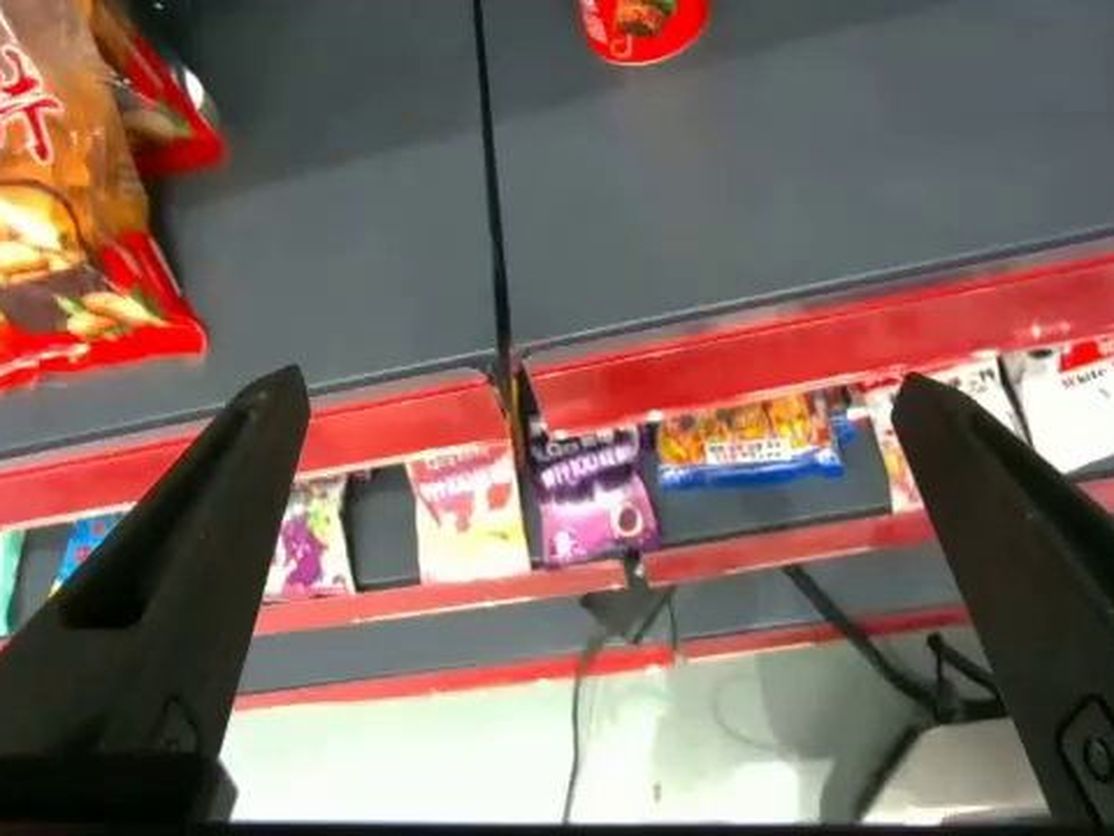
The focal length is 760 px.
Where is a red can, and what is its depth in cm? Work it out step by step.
Location: (650, 42)
Edges: (586, 32), (699, 32)
Size in pixels = 699 − 586 = 113 px
Real size ≈ 5.6 cm
Distance = focal length × real size ÷ size in pixels = 760 × 5.6 ÷ 113 = 37.7 cm
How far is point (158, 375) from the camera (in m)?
0.378
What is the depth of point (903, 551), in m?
1.009
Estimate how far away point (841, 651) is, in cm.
105.8
